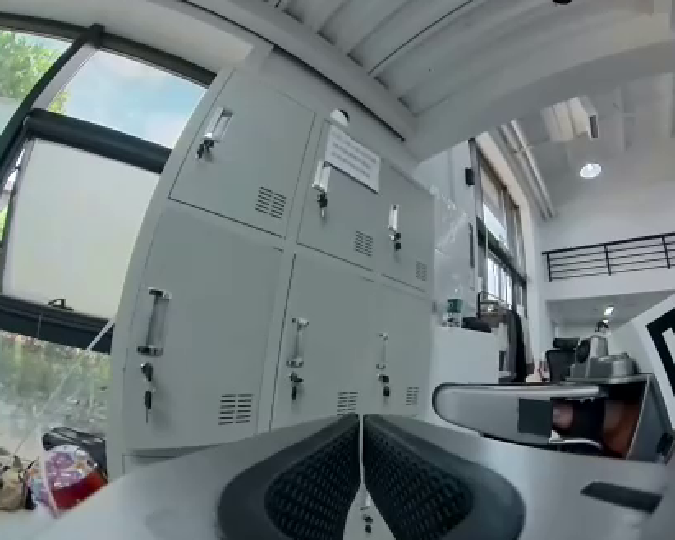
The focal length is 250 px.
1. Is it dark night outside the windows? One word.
No
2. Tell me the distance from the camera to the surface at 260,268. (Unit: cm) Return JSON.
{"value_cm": 51.7}
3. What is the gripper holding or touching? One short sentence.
The gripper isn't holding anything.
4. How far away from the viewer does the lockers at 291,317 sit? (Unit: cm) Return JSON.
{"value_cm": 54.4}
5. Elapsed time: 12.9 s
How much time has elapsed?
12.9 seconds
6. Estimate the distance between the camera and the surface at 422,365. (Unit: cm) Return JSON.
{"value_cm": 80.3}
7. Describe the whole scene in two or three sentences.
A bank of grey metal lockers with keys hanging from their locks stands beside large windows in a bright, white-walled room. Black textured gripper fingers are in the foreground, and colourful bags sit on the floor at the left. On the right are more windows and an upper level with a black railing.
